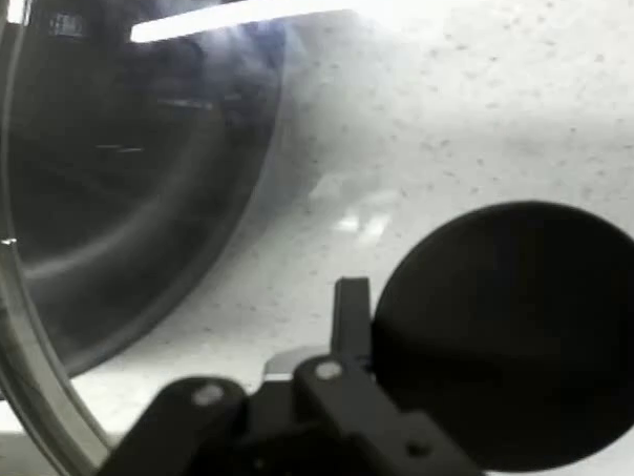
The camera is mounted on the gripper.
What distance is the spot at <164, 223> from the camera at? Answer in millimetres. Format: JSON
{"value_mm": 305}
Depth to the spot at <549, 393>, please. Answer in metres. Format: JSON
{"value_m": 0.146}
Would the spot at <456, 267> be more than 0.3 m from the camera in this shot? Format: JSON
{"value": false}
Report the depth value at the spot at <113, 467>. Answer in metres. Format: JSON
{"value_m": 0.103}
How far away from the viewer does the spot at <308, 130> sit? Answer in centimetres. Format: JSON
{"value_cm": 30.7}
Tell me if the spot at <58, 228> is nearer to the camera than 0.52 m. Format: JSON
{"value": true}
